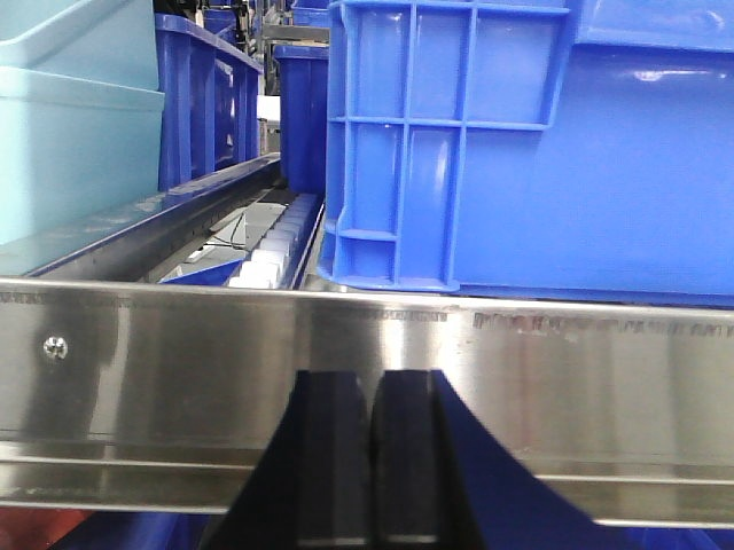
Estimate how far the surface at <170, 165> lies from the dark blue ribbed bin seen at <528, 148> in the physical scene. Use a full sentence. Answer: The estimated distance from the surface at <170, 165> to the dark blue ribbed bin seen at <528, 148> is 36.7 cm.
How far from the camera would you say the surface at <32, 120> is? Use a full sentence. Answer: From the lens, the surface at <32, 120> is about 30.5 cm away.
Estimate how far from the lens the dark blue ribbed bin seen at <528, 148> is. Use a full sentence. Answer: The photo places the dark blue ribbed bin seen at <528, 148> at a depth of 26.9 cm.
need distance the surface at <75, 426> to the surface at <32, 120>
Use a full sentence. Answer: A string stretched from the surface at <75, 426> to the surface at <32, 120> would measure 17.5 cm.
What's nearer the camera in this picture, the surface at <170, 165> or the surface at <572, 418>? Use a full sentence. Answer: Between the surface at <170, 165> and the surface at <572, 418>, the one closer to the camera is the surface at <572, 418>.
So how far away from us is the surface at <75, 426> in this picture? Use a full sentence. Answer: Relative to the camera, the surface at <75, 426> sits at a depth of 22.1 cm.
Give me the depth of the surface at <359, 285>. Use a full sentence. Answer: The z-distance from the camera to the surface at <359, 285> is 28.3 cm.
